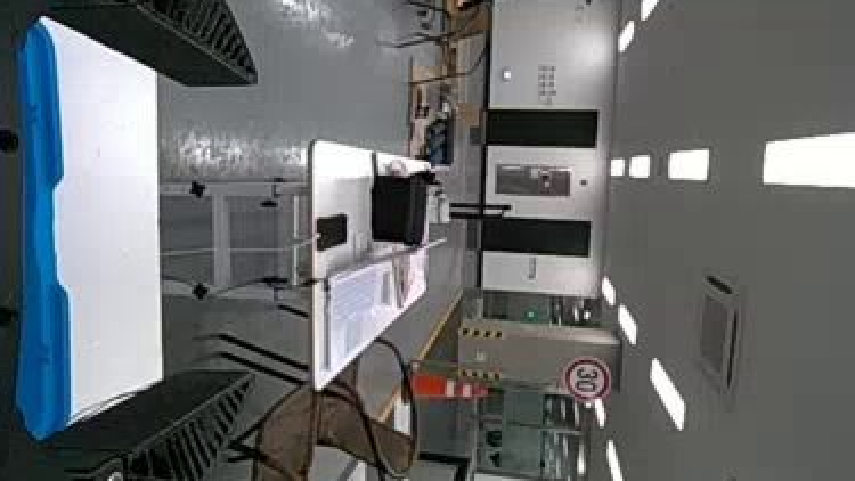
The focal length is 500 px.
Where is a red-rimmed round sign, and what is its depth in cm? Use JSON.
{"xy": [587, 374], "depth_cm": 479.9}
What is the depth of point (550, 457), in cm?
991.3
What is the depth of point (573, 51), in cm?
877.8
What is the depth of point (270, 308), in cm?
232.4
